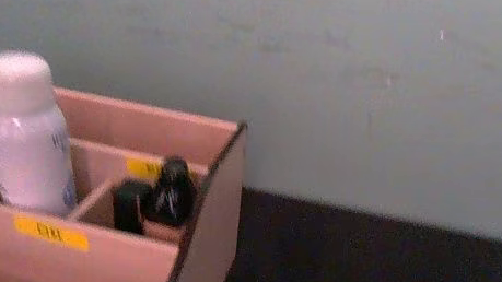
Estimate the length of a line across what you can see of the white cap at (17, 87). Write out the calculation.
True size ≈ 3.9 cm
Opposite edges: (10, 50), (23, 113)
Apparent size = √((23 - 10)² + (113 - 50)²) = 64 px
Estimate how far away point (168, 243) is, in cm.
27.3
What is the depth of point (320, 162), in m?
0.483
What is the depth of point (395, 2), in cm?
38.8
